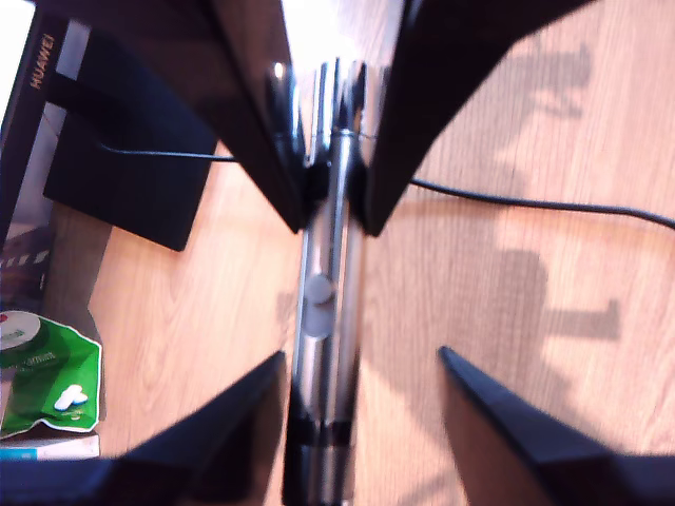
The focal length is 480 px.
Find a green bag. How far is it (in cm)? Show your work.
Location: (57, 363)
Edges: (50, 320), (50, 426)
Size in pixels = 426 - 320 = 106 px
Actual size ~ 8.8 cm
Distance from the camera = focal length * actual size / size in pixels = 480 * 8.8 / 106 = 39.8 cm
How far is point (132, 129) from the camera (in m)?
0.39
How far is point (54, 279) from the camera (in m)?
0.43
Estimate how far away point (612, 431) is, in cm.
23.9
